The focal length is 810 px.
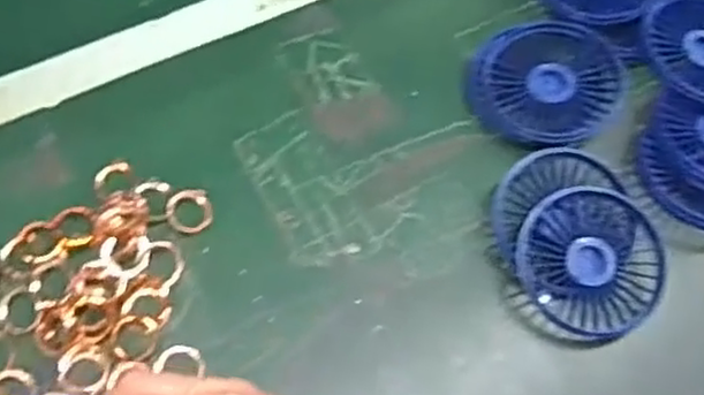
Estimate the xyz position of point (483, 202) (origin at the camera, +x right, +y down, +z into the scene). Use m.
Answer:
(0.083, 0.003, 0.521)

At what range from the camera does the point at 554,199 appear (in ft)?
1.644

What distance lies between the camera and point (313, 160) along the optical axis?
1.737 feet

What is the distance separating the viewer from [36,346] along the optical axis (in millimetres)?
465

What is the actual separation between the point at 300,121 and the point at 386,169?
6.7 cm

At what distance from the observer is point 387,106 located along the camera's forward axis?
548 mm

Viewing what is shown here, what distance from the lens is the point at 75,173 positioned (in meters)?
0.509

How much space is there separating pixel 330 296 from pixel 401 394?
0.235 ft

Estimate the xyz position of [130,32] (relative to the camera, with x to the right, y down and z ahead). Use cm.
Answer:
(-15.7, -11.7, 56.6)

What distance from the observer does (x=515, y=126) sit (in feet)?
1.757

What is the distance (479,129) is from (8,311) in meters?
0.319

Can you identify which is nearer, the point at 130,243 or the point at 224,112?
the point at 130,243

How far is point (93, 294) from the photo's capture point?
18.64 inches

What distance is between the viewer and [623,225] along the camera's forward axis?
0.507 meters

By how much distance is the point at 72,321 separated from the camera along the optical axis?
467 millimetres

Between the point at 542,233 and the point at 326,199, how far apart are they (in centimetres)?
13.4

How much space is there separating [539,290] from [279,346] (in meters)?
0.159

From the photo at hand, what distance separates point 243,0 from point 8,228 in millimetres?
230

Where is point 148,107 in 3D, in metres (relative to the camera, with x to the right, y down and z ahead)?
(-0.136, -0.060, 0.533)
